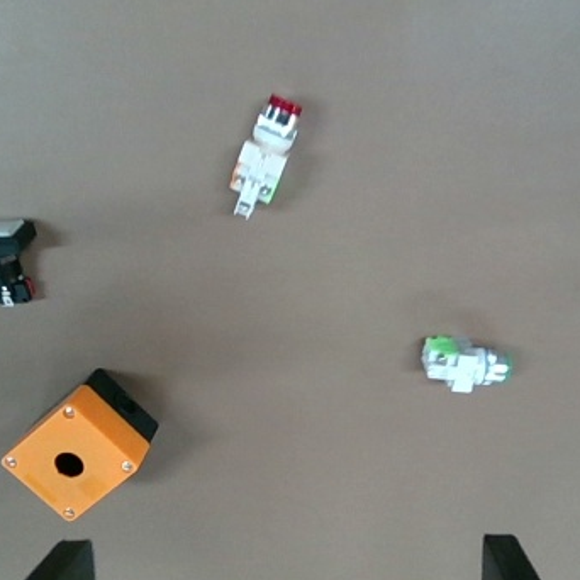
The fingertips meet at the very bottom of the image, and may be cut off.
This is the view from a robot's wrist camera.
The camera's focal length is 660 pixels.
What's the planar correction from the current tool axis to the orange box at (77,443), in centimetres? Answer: Left: 17.6 cm and down: 6.5 cm.
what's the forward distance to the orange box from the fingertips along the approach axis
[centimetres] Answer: 30.5 cm.
